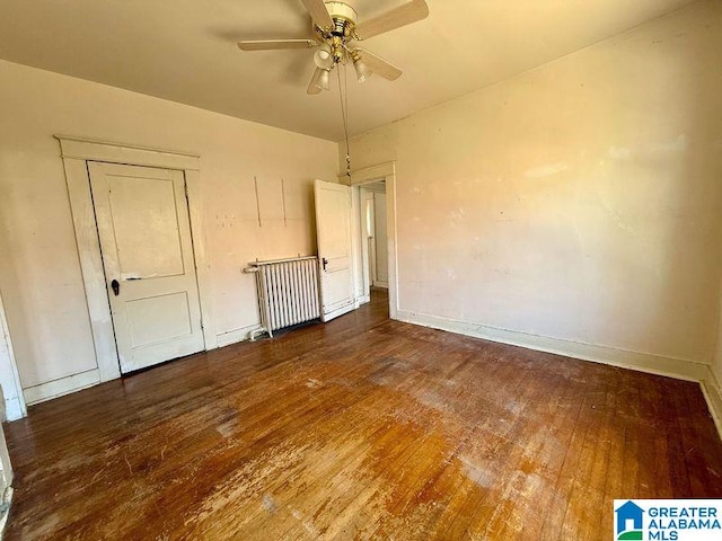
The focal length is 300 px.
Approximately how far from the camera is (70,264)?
104 inches

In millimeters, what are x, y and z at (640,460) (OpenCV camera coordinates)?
(1524, 1038, 1622)

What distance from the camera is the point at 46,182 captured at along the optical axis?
98.4 inches

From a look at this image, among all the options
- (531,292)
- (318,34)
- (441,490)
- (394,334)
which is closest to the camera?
(441,490)

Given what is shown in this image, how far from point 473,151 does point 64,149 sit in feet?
12.7

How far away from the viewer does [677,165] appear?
226cm

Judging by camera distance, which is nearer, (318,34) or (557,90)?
(318,34)

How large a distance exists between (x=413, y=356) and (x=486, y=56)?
9.29 feet

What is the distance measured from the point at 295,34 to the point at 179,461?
9.62ft

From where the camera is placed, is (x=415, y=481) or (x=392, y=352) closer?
(x=415, y=481)

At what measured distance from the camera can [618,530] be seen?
50.1 inches

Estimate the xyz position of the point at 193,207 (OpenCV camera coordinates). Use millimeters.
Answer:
(-1855, -693, 3291)

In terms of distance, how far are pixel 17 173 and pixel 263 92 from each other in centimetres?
212

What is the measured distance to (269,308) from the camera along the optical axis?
149 inches

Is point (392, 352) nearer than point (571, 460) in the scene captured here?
No

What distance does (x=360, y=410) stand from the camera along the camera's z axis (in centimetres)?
219

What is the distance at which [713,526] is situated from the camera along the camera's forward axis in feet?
4.15

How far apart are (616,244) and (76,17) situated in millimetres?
4291

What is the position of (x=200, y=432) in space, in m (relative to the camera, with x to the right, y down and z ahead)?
(-1.09, 1.10, 2.02)

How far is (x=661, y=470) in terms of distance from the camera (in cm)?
155

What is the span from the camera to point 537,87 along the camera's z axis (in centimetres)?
281

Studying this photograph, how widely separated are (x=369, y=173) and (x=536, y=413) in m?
3.47

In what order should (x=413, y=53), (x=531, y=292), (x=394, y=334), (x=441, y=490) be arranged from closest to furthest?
(x=441, y=490)
(x=413, y=53)
(x=531, y=292)
(x=394, y=334)
